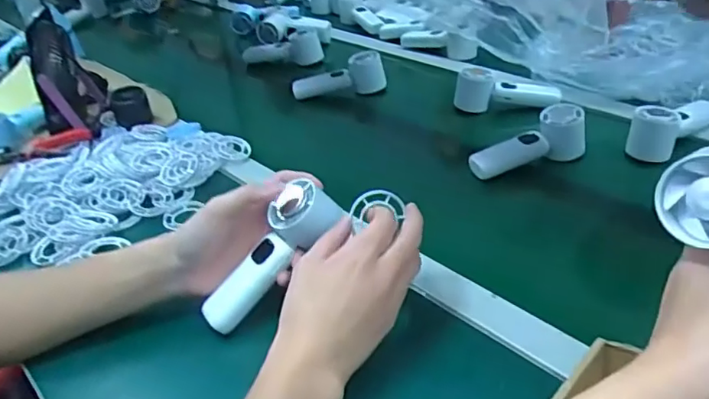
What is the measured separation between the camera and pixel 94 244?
2.149ft

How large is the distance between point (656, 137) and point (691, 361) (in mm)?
477

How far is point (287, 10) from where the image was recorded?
1.296m

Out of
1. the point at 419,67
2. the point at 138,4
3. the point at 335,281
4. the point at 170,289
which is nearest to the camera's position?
the point at 335,281

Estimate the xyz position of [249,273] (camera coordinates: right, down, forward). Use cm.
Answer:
(-9.5, 6.7, 52.7)

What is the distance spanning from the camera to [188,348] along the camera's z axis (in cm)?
60.2

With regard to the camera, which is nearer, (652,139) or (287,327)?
(287,327)

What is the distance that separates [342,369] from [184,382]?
260mm

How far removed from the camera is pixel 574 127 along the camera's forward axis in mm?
700

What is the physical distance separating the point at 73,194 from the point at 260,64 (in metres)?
0.557

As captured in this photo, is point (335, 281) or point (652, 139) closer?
point (335, 281)

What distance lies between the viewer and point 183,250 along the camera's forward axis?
0.521 metres

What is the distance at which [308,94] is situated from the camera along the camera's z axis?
961mm

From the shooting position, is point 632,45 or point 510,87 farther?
point 632,45

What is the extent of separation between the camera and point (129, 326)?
1.866 feet

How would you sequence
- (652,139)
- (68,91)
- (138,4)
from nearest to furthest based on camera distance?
(652,139) → (68,91) → (138,4)

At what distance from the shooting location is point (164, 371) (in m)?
0.594

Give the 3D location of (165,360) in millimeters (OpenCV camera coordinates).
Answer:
(-191, 163, 592)

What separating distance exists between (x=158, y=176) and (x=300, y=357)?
0.441 meters

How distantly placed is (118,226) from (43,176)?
0.139 metres

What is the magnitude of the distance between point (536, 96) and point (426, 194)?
275 mm

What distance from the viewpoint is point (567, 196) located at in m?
0.696

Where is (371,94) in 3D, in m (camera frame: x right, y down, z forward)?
(0.030, -0.186, 0.994)
